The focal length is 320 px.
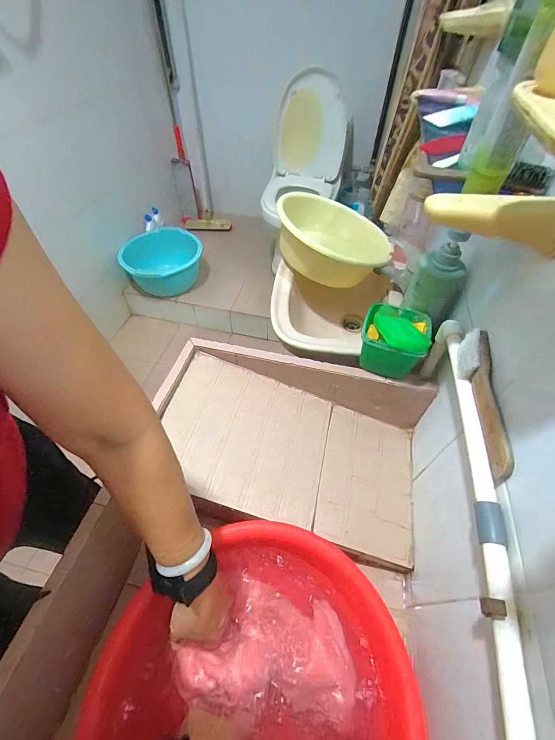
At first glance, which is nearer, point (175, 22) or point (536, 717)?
point (536, 717)

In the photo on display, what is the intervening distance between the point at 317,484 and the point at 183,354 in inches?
13.97

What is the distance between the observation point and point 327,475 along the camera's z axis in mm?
586

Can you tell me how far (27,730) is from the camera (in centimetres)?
33.0

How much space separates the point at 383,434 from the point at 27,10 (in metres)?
1.573

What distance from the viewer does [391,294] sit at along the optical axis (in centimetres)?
81.8

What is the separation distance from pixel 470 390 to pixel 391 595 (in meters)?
0.390

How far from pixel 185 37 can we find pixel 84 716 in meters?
2.249

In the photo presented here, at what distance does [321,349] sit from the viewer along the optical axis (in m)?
0.644

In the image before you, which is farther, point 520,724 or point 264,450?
point 264,450

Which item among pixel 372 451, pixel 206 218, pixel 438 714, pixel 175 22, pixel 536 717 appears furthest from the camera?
pixel 206 218

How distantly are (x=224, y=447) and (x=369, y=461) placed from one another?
284 mm

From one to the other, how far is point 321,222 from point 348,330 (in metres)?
0.329

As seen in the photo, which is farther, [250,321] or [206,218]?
[206,218]

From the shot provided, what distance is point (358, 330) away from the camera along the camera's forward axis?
0.886 metres

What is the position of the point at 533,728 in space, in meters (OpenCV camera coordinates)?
(0.197, 0.275, 0.244)

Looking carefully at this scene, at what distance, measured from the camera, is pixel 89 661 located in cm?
38.3

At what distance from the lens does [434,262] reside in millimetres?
542

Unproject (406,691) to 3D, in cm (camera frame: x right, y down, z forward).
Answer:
(16.1, 39.8, 39.4)

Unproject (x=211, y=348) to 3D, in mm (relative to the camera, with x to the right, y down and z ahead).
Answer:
(-133, -44, 639)

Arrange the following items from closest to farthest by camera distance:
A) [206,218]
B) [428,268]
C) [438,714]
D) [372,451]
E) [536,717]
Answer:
[536,717] → [438,714] → [428,268] → [372,451] → [206,218]

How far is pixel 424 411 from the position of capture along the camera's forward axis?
25.03 inches

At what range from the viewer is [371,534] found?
54.5cm
